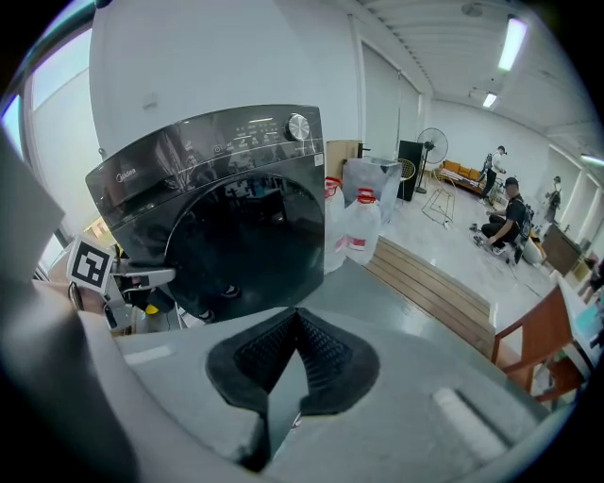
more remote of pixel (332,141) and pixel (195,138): Pixel (332,141).
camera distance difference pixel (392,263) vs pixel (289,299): 0.37 metres.
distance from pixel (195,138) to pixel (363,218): 0.86 metres.
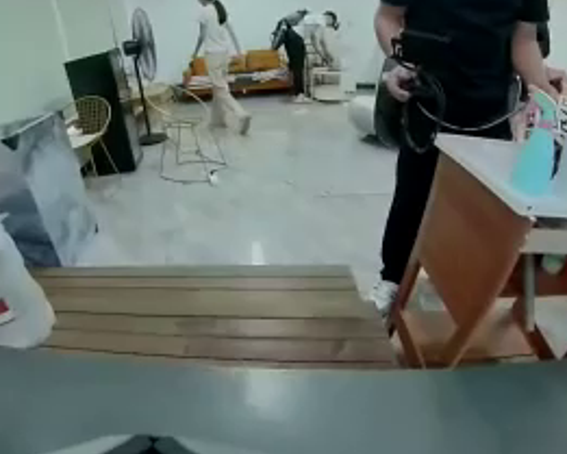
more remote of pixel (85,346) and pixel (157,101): Pixel (157,101).
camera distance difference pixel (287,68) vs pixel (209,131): 1.48 metres.
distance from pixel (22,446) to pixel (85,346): 0.41 metres.
